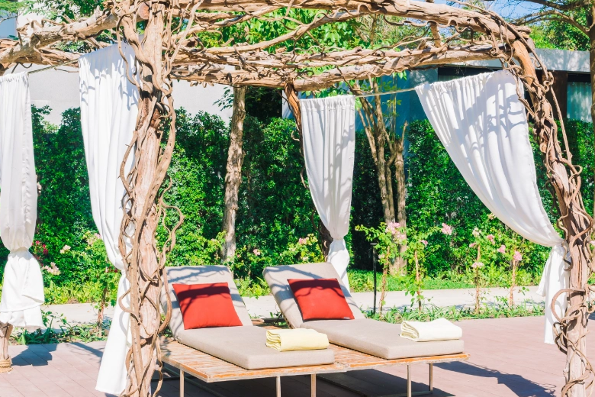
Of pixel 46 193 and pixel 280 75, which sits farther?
pixel 46 193

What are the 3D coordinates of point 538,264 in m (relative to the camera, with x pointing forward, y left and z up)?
(12.69, -3.62, -0.99)

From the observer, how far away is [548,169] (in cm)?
562

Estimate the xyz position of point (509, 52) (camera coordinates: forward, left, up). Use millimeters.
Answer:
(5772, -1445, 998)

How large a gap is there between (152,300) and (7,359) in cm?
289

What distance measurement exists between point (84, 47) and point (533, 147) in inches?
446

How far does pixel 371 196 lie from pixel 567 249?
7.52 m

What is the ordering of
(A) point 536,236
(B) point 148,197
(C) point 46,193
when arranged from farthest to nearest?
(C) point 46,193 > (A) point 536,236 > (B) point 148,197

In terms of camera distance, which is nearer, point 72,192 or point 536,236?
point 536,236

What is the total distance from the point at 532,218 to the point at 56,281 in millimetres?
6946

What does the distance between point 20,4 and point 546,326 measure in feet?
63.5

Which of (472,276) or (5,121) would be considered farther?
(472,276)

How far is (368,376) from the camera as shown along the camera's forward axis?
695 centimetres

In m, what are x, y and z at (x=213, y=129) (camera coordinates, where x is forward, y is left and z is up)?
(11.43, 1.15, 0.94)

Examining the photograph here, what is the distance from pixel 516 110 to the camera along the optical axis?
18.8 feet

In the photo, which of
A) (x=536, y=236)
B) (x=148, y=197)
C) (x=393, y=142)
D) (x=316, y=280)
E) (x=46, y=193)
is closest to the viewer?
(x=148, y=197)

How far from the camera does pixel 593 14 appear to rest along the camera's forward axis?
40.7ft

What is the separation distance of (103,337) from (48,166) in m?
3.20

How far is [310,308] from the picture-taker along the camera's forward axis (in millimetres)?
7092

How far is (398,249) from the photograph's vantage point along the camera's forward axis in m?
10.6

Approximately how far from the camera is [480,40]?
652cm

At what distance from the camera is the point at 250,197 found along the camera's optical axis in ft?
38.7

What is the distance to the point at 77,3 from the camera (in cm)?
1156
